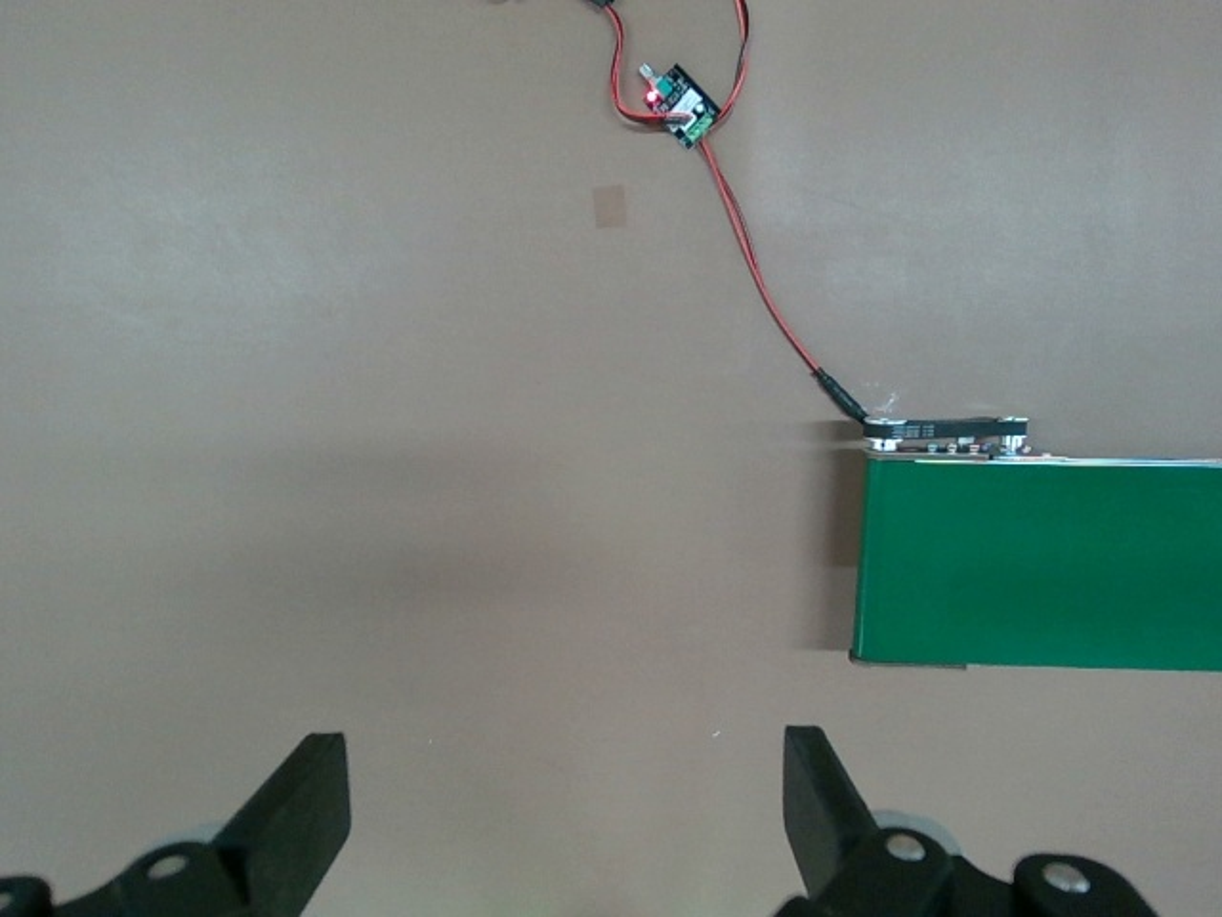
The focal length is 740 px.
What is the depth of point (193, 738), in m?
0.661
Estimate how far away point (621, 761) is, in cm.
63.9
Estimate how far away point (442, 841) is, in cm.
66.4
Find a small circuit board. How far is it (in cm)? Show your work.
Pixel: (673, 90)
Opposite edges: (647, 65), (706, 133)
Size in the image = sqrt((706 - 647)^2 + (133 - 65)^2) = 90 px
Actual size: about 6.6 cm
Distance = focal length * actual size / size in the image = 740 * 6.6 / 90 = 54.3 cm
